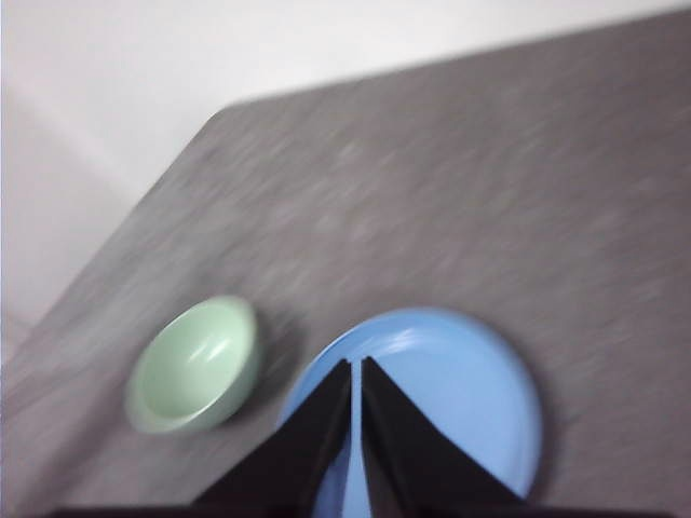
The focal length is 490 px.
(1) As a diptych made by cutting this image in two, which panel omits the part of the blue plate at (461, 375), right or left?
Solution: left
(2) If the green bowl at (195, 375) were pushed directly toward the centre of the photo, which way would it move in the image, right or left?
Solution: right
